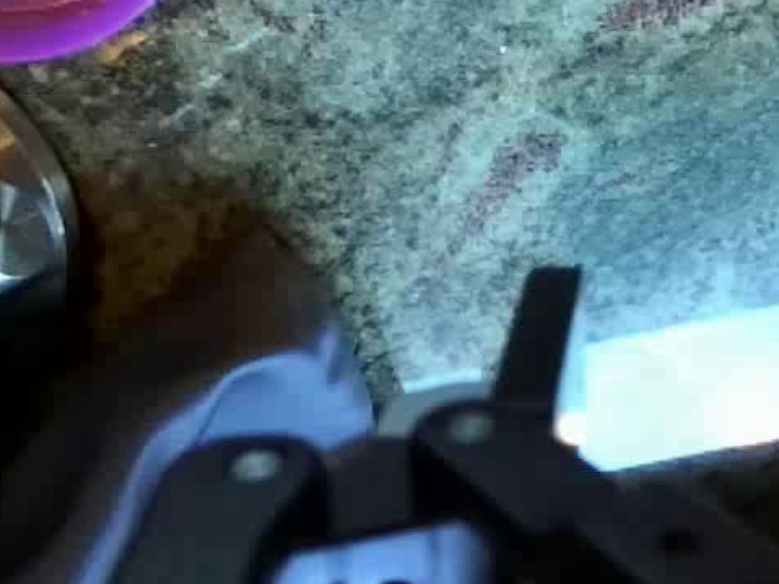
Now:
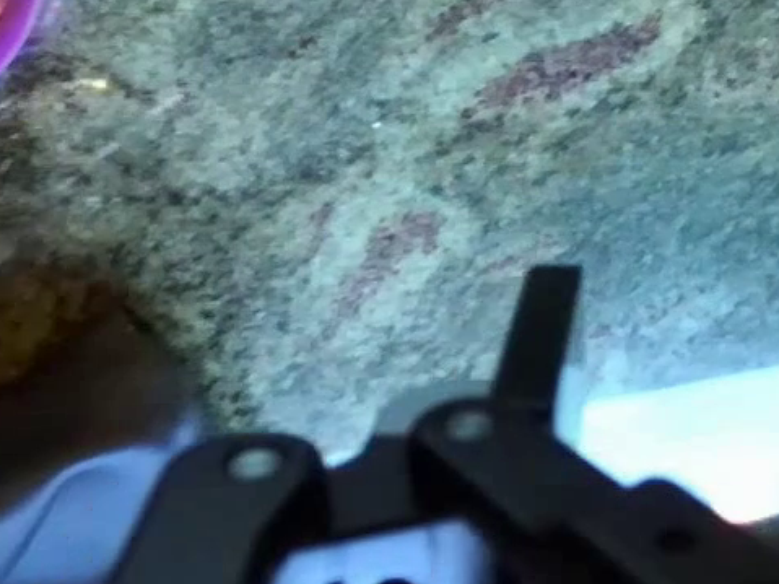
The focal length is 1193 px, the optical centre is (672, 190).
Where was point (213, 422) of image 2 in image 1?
[347, 333]
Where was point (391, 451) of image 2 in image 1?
on the gripper
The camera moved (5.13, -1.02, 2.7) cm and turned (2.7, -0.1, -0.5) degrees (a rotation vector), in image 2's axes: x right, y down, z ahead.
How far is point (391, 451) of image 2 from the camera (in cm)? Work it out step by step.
Same point in image 1: it moves with the camera, so can't triangulate
Estimated depth: about 11.7 cm
